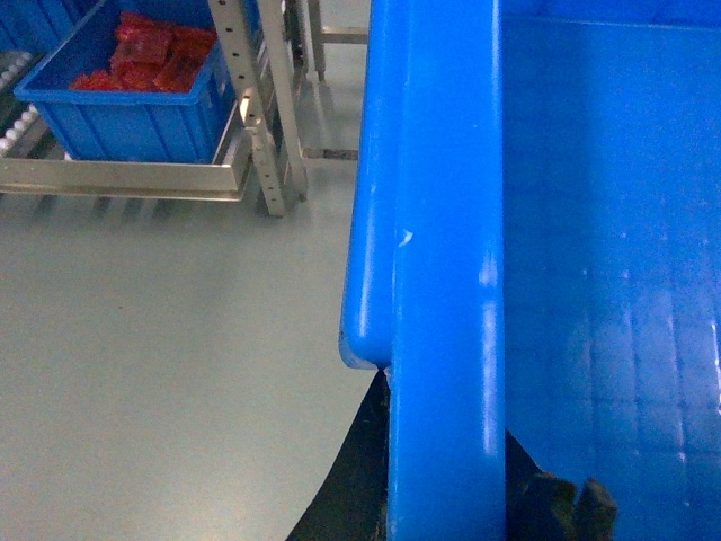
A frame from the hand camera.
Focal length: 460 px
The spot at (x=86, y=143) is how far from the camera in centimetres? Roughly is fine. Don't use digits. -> ninety-six centimetres
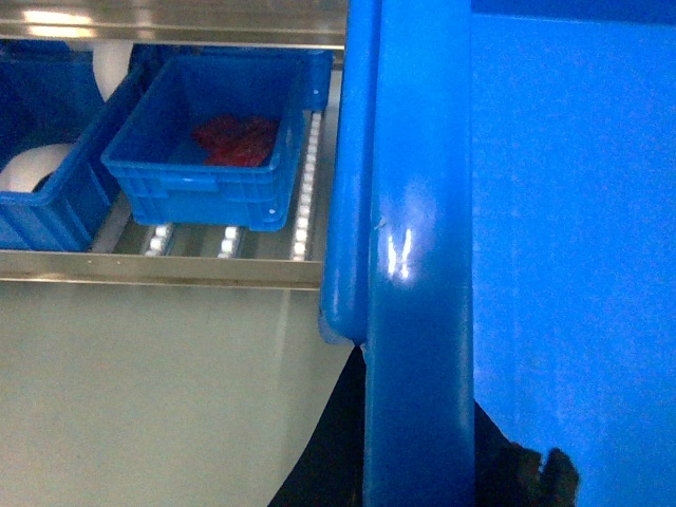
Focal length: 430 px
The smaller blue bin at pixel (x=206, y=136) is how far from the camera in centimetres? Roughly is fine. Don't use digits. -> one hundred one centimetres
